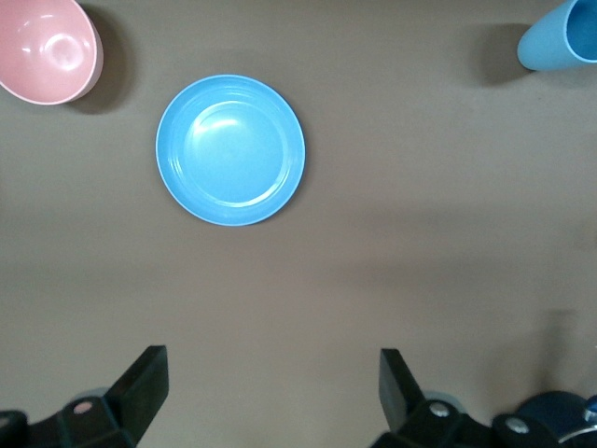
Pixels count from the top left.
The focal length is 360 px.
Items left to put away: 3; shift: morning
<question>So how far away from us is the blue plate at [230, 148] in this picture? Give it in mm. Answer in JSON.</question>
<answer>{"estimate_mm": 501}</answer>
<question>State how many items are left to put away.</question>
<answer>3 items</answer>
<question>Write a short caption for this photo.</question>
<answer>Colourful tableware waits on a plain surface above a dark gripper.</answer>
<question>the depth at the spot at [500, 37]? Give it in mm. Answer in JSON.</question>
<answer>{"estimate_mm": 479}</answer>
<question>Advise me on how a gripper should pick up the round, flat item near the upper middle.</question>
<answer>Grip it by its raised rim and keep it level while lifting.</answer>
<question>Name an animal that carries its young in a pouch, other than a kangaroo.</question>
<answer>A wombat carries its young in a pouch.</answer>
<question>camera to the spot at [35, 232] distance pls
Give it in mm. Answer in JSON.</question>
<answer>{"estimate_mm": 527}</answer>
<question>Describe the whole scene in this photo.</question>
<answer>A few pieces of tableware rest on a plain greyish-beige surface, including a round blue plate, a pink bowl and a blue cup at the edges of the view. Two dark gripper fingers reach in from the bottom. Soft shadows fall across the otherwise bare surface.</answer>
